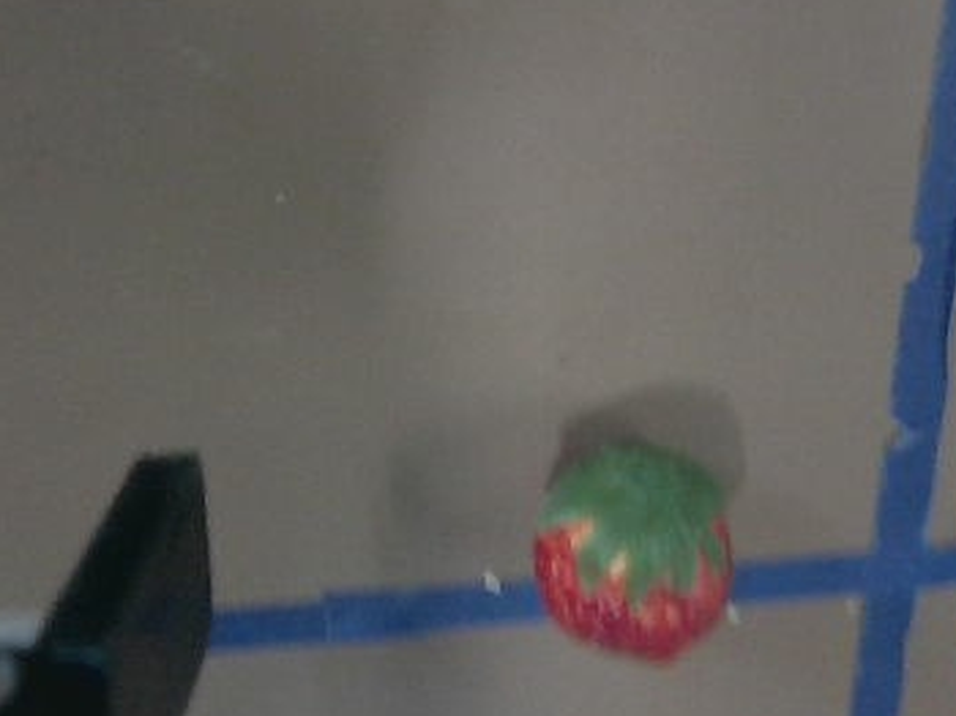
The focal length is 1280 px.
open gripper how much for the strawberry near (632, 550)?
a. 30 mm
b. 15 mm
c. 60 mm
a.

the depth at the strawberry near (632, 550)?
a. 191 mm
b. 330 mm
a.

